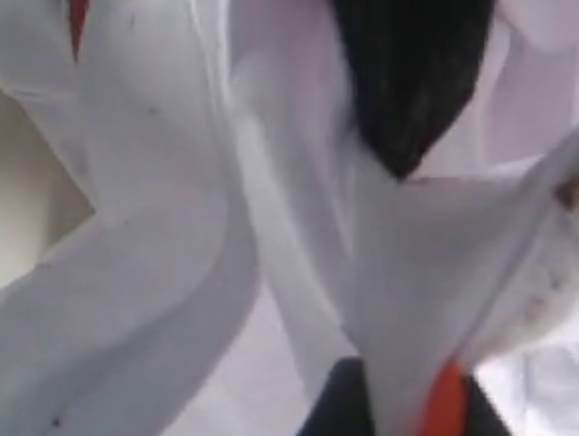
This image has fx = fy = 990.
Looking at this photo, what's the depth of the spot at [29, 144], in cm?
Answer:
33.9 cm
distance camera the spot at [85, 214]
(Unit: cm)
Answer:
34.7 cm
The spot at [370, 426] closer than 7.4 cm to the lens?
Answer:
No
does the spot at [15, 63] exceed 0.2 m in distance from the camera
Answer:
Yes
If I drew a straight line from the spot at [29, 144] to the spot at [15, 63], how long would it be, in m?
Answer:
0.032 m
